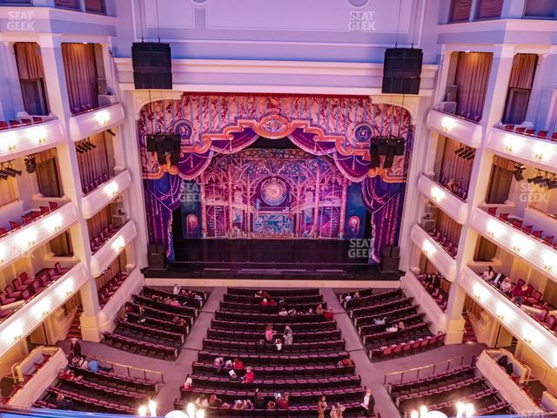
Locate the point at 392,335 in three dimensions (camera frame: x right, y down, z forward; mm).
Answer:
(3542, 3950, 13617)

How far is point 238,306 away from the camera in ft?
48.8

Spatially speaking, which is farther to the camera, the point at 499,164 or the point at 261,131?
the point at 261,131

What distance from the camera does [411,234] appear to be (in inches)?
640

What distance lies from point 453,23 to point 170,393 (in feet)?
44.2

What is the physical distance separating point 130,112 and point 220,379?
9247mm

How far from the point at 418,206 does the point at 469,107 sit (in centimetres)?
405

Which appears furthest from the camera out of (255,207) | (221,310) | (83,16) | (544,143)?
(255,207)

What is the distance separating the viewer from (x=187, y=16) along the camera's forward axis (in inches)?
543

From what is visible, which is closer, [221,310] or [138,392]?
[138,392]

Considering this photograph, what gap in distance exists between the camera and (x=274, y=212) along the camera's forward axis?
19.0m

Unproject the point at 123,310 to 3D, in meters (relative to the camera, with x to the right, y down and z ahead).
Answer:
(-5.24, 3.42, 14.73)

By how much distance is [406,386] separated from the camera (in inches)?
446

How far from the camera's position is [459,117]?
13.1 meters

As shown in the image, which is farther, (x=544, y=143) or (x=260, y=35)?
(x=260, y=35)

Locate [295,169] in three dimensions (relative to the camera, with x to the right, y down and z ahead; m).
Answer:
(0.72, -1.67, 18.41)

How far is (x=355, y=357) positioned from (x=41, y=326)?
9276 millimetres

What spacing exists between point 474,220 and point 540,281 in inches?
96.1

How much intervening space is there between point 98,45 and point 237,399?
11.5 metres

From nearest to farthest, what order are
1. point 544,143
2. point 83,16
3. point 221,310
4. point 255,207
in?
1. point 544,143
2. point 83,16
3. point 221,310
4. point 255,207

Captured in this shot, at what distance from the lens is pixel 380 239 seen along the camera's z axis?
16.9 m

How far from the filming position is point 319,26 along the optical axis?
13.9m

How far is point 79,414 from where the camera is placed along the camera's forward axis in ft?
8.64
